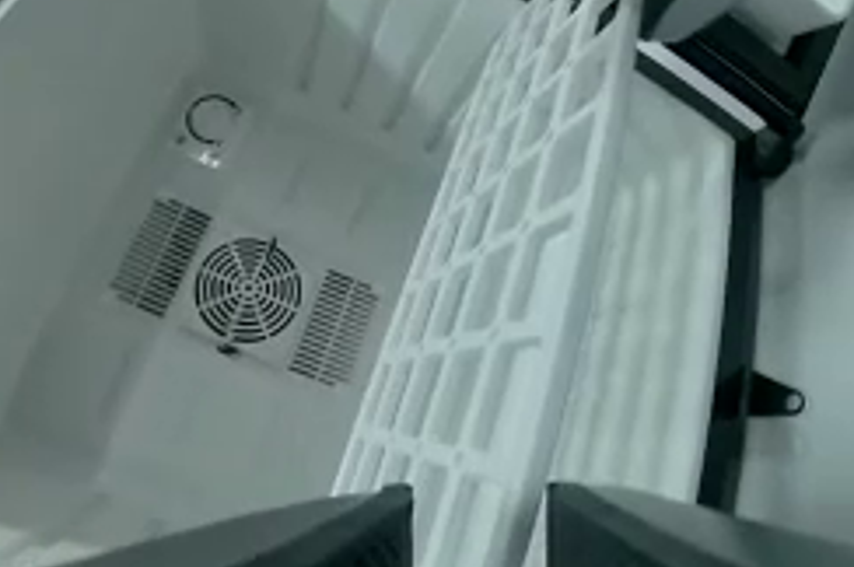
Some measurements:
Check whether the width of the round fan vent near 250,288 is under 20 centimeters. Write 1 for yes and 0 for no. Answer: 1
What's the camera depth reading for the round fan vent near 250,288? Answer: Approximately 38.4 centimeters.
